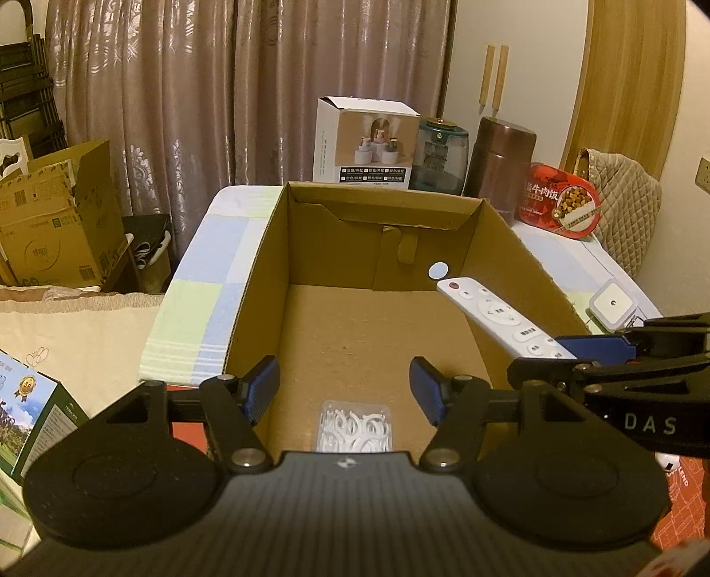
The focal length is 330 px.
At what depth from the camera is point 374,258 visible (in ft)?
1.19

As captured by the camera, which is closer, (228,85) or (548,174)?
(548,174)

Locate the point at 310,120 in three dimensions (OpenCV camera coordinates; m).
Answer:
(-0.154, -0.693, 1.295)

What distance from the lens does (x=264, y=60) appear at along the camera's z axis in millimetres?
1066

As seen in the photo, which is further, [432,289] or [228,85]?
[228,85]

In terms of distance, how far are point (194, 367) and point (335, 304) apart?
166mm

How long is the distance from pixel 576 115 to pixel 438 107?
81.0 cm

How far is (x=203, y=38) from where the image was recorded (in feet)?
3.23

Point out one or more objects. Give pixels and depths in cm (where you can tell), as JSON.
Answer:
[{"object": "box", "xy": [262, 266]}, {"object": "floss case", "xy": [355, 426], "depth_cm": 22.7}]

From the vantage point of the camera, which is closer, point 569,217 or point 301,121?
point 569,217

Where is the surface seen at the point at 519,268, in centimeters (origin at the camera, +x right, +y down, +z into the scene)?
(14.9, -1.2, 25.8)

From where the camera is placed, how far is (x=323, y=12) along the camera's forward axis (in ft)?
3.29

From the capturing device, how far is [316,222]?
0.34 metres

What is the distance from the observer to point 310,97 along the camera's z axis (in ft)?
4.07

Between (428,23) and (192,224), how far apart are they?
1.44 meters

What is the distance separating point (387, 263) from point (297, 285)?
107 millimetres

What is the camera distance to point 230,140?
1.27m

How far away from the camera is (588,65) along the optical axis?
47.5 centimetres
